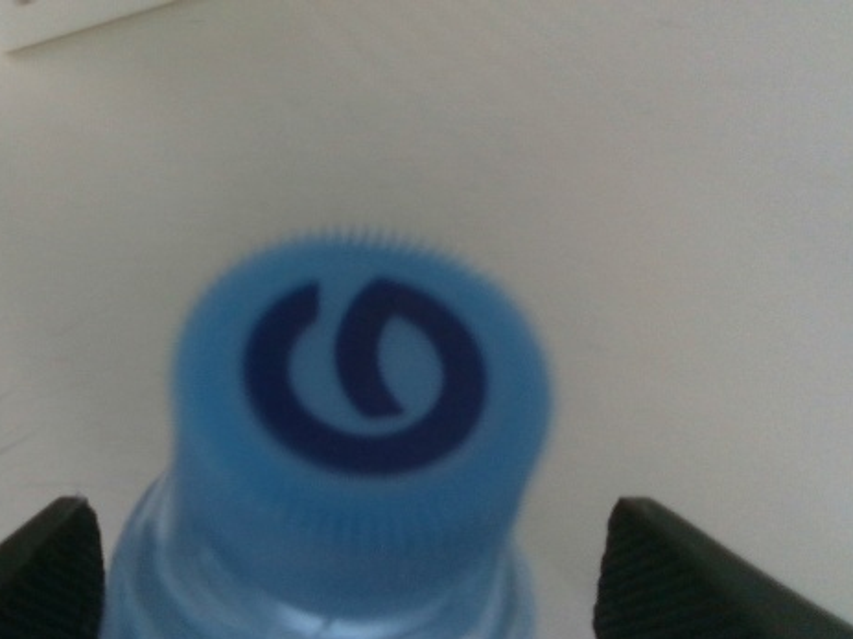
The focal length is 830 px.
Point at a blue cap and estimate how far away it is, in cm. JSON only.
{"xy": [362, 395], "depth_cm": 27.3}
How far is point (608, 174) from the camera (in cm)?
31.1
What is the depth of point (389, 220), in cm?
30.9
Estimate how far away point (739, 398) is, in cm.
26.0
